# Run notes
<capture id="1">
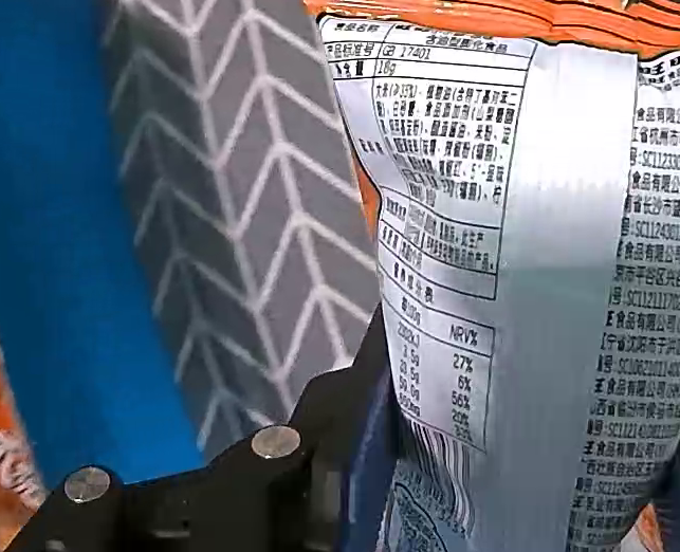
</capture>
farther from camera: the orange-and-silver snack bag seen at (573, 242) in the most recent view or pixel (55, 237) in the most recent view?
Pixel (55, 237) in the most recent view.

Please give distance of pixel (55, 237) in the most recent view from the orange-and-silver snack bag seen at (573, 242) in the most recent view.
Around 174 mm.

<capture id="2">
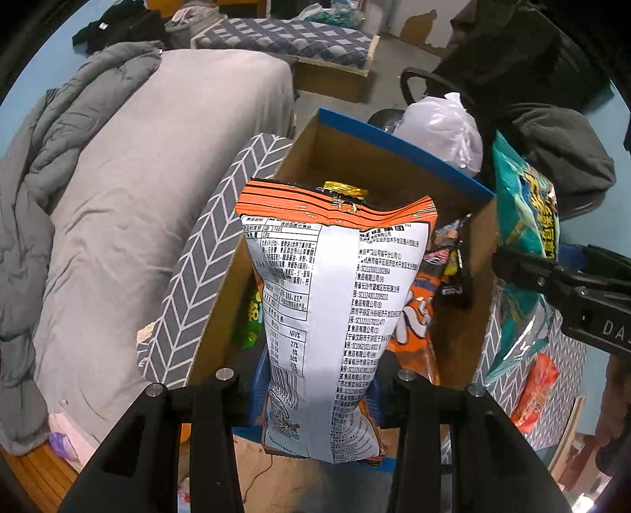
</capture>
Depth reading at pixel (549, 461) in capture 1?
Around 82 mm.

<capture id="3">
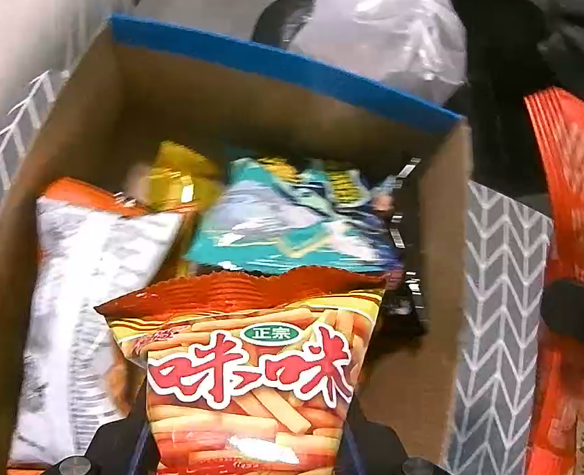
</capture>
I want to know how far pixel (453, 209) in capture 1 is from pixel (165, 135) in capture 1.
Around 206 mm.

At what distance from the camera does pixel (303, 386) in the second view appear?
Around 83 mm.

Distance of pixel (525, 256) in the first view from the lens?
Around 73 mm.

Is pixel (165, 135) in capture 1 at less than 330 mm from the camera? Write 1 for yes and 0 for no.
1

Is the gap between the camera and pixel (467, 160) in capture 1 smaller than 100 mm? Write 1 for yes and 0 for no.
1

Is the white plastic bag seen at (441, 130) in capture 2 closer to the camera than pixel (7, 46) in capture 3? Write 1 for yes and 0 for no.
1

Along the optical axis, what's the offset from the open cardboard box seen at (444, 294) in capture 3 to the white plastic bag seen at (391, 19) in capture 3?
Around 292 mm.

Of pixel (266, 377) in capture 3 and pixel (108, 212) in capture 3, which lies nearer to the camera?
Pixel (266, 377) in capture 3.

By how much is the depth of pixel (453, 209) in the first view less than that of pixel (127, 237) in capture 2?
428 mm.

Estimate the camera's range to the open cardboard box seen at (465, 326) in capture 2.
Around 199 mm.

